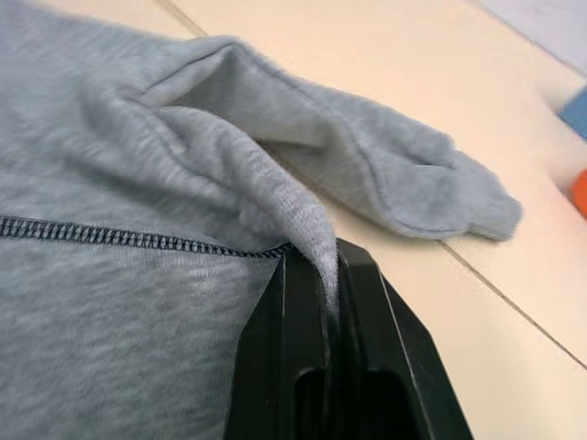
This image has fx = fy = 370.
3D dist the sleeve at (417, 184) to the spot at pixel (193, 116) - 3.7in
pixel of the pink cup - not in frame
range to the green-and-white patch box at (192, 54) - not in this picture
